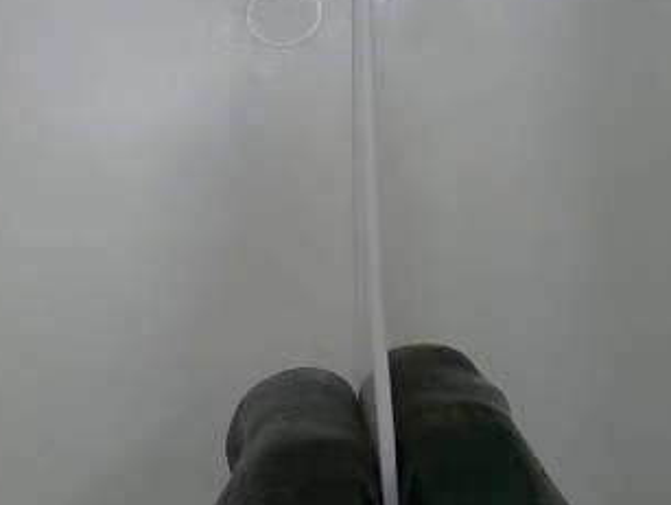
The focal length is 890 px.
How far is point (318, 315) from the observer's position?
0.406 ft

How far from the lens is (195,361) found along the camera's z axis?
0.401 feet

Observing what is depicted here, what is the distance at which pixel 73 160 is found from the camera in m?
0.139

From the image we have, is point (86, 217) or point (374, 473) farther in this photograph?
point (86, 217)

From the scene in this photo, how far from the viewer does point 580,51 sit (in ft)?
0.483

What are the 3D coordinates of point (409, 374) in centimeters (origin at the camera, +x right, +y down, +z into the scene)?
(0.7, 1.2, 8.4)

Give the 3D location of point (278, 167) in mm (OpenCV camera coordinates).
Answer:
(-9, -13, 136)

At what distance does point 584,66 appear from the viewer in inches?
5.75

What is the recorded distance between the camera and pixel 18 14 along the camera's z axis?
0.498ft

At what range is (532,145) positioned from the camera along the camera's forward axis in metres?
0.139

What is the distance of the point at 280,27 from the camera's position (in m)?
0.146

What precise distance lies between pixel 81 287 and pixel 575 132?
7.8 centimetres

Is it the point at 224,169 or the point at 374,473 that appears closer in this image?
the point at 374,473

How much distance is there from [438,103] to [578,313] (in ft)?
0.129

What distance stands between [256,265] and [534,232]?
41 mm

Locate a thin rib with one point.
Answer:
(359,97)

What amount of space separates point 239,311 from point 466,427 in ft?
0.190
